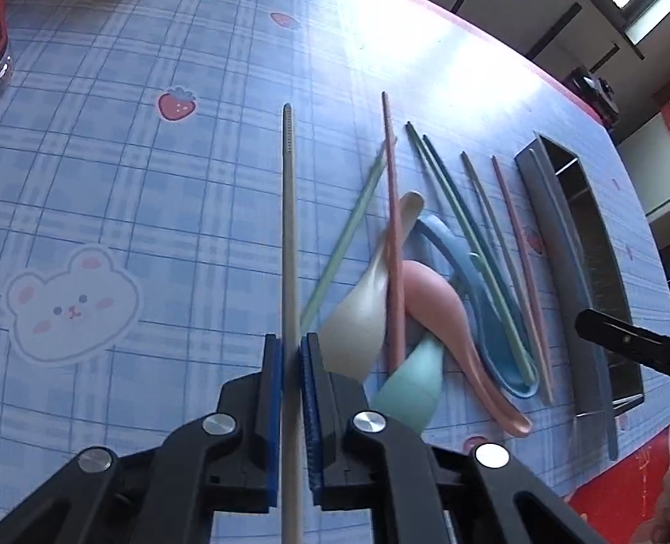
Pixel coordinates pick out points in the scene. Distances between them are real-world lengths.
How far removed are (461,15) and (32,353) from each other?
155.0cm

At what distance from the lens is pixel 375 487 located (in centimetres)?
6.8

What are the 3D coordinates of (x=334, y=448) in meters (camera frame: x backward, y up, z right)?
(-0.075, -0.036, 0.001)

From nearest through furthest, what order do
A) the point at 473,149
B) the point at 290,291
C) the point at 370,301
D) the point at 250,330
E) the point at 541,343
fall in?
the point at 290,291
the point at 250,330
the point at 370,301
the point at 541,343
the point at 473,149

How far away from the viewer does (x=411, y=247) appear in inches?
10.30

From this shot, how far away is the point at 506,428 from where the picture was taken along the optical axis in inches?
9.21

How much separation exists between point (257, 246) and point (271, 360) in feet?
0.376

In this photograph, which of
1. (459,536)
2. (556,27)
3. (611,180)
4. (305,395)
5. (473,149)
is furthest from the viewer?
(556,27)

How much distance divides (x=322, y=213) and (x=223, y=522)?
179 millimetres

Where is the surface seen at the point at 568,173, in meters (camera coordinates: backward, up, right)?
(-0.402, 0.111, 0.282)

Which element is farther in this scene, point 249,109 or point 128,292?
point 249,109

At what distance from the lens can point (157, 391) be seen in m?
0.159

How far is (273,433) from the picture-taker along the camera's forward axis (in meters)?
0.078

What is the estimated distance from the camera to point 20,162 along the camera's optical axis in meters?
0.159

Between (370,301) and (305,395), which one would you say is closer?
(305,395)

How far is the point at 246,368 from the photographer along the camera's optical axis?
0.183 meters

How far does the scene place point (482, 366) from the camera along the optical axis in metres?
0.243

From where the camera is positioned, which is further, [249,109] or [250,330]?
[249,109]

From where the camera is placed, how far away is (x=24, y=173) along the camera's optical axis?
0.159 metres

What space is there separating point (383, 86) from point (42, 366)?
0.330 metres

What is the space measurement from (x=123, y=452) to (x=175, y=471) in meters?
0.109

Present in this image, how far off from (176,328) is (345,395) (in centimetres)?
11.3

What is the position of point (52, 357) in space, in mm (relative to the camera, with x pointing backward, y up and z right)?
(-140, -40, -124)
